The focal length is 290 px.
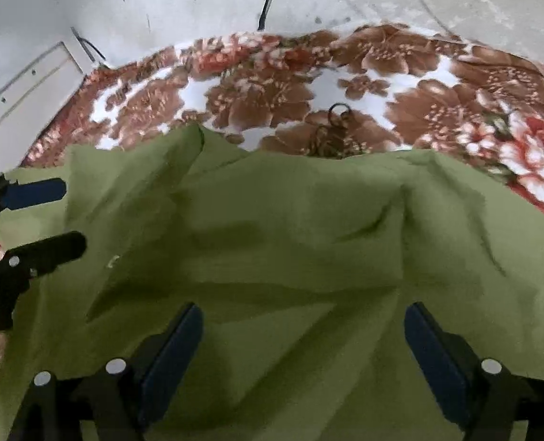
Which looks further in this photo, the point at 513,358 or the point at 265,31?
the point at 265,31

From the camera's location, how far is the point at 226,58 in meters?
0.566

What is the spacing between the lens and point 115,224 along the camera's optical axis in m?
0.374

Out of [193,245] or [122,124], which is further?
[122,124]

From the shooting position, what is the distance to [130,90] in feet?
2.104

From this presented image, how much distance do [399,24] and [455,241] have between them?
0.458 metres

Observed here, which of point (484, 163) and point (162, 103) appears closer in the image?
point (484, 163)

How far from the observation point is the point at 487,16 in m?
0.338

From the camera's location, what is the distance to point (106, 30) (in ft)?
2.354

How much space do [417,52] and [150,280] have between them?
1.779ft

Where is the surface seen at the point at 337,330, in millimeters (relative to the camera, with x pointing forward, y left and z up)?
(205, -48, -83)

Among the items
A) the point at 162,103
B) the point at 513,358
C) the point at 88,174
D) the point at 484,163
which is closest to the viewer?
the point at 513,358

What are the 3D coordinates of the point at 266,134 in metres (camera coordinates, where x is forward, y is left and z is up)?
(0.437, 0.010, 0.132)

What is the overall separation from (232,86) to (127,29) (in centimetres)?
55.9

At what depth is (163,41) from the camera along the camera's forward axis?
0.700m

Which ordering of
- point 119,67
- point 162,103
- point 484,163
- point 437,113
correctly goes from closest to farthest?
1. point 484,163
2. point 437,113
3. point 162,103
4. point 119,67

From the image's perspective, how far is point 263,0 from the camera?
523 mm

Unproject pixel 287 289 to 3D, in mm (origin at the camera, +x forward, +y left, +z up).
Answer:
(237, -12, -57)

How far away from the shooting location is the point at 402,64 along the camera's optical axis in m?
0.430

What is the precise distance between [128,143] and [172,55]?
1.042 ft

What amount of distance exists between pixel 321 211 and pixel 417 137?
0.719ft

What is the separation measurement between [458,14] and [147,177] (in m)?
0.631

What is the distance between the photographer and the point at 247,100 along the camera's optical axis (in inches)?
19.18
